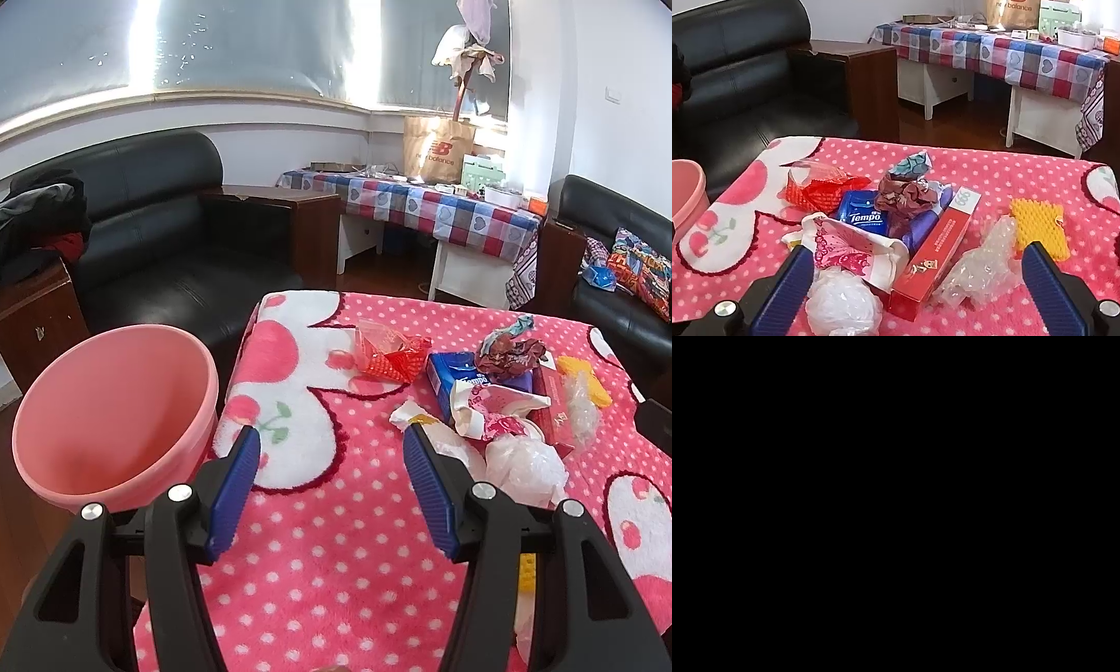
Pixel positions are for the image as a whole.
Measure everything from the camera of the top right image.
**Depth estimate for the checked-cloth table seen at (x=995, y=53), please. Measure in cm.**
Somewhere near 121.6 centimetres.

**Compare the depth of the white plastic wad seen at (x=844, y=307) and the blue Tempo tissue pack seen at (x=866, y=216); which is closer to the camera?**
The white plastic wad is in front.

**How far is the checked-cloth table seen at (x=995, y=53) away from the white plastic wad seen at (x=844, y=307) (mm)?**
1249 millimetres or so.

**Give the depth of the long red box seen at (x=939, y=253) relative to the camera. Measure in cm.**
It's about 23.2 centimetres away.

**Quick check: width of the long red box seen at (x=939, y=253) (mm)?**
Best guess: 27 millimetres.

